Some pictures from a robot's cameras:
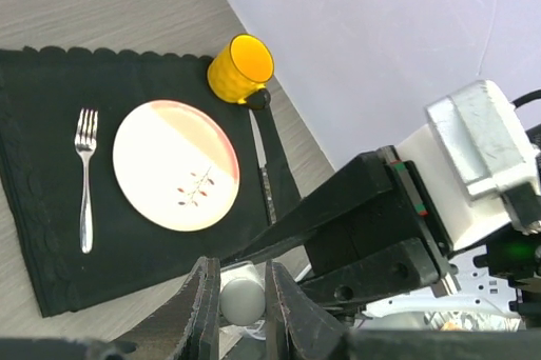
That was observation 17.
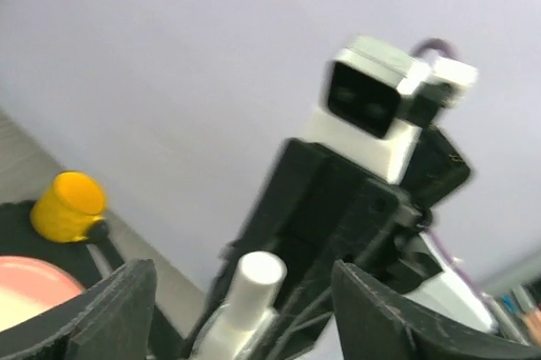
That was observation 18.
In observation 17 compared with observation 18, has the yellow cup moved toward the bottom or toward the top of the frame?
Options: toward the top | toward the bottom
toward the top

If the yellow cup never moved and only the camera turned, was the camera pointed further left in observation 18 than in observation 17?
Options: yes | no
no

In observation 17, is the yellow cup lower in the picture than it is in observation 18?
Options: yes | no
no

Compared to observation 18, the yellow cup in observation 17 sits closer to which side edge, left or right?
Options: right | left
right

